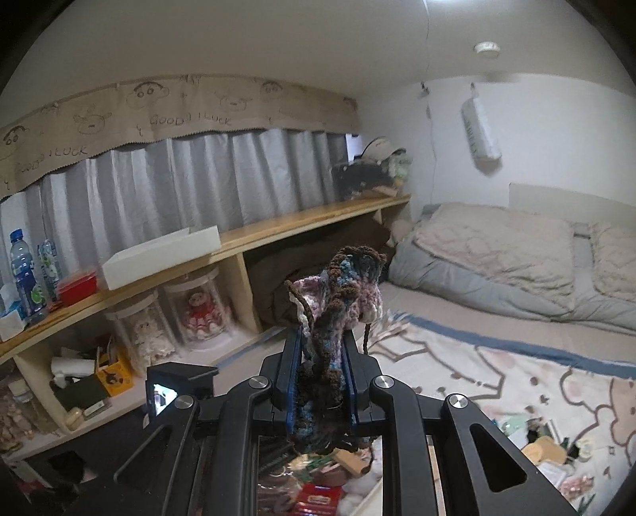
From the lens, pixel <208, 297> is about 67 cm away.
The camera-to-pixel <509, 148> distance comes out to 77 cm.
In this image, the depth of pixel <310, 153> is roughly 110 cm.
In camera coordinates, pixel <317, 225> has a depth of 78 cm.
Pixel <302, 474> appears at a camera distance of 28 cm.
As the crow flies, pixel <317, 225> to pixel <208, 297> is 41 cm.
